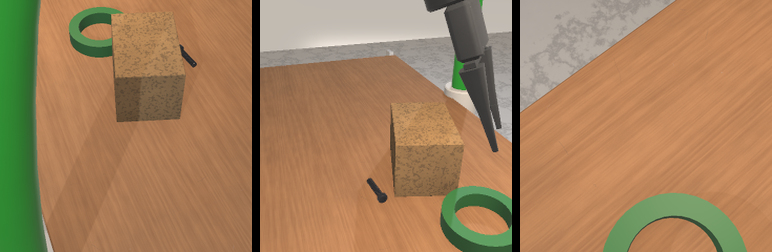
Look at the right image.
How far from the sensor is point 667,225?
0.298m

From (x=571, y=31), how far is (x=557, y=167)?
3.988 ft

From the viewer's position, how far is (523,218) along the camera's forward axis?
11.79 inches

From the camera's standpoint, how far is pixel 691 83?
339 mm

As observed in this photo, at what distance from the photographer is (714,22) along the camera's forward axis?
0.361 meters

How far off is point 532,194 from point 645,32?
0.184m

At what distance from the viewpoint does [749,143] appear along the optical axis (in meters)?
0.321

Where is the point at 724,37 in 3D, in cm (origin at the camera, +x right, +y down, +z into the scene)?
(7.7, -8.8, 35.6)

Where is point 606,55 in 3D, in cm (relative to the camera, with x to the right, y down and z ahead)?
(-3.8, -6.8, 34.8)

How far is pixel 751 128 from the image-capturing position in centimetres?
32.6

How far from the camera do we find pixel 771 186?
0.309m

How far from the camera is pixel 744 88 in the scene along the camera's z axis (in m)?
0.339

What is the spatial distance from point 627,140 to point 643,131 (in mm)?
16

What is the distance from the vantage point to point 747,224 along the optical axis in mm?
299

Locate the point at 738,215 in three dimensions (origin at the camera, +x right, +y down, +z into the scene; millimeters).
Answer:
(78, 75, 302)
